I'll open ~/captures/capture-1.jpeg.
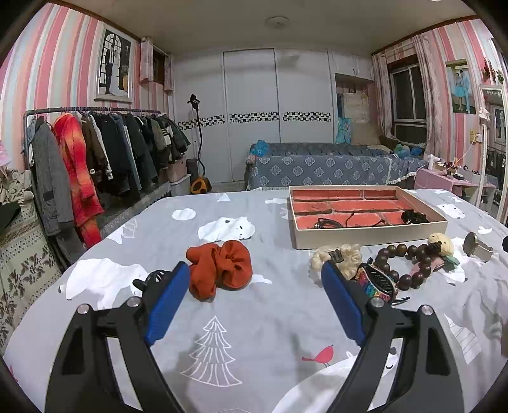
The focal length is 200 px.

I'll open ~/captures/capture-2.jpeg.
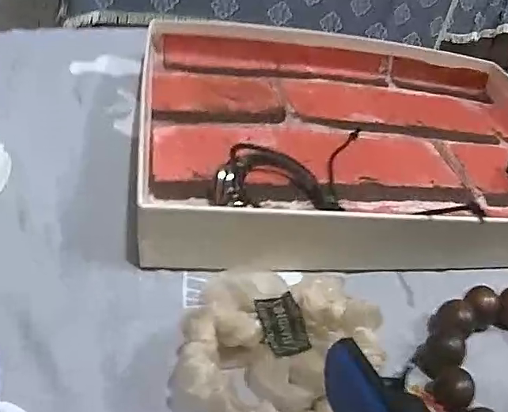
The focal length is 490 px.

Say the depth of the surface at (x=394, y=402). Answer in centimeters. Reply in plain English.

Looks like 8.7 cm.

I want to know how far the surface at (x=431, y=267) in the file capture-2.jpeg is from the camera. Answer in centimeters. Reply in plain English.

Looks like 23.1 cm.

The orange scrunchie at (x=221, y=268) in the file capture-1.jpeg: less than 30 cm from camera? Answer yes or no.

yes

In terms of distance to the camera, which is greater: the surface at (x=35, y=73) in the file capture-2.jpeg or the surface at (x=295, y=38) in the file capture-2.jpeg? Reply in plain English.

The farther one is the surface at (x=295, y=38) in the file capture-2.jpeg.

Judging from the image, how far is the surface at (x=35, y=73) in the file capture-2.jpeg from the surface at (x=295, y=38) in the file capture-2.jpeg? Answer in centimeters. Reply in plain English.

Roughly 21.4 cm.

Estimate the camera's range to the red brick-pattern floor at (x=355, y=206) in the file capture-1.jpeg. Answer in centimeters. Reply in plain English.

I'd estimate 43.3 cm.

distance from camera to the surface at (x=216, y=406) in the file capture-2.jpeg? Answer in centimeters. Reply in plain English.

It's roughly 14.1 cm from the lens.

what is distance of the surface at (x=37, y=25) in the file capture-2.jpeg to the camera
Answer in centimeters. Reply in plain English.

Approximately 251.0 cm.

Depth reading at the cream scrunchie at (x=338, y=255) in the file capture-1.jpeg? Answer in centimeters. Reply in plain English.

It's about 24.2 cm away.

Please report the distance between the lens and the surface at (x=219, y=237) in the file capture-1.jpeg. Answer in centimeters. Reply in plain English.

Roughly 34.5 cm.

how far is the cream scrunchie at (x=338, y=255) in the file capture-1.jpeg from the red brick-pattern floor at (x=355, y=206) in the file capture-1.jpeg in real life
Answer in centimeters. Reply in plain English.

Somewhere around 24.4 cm.

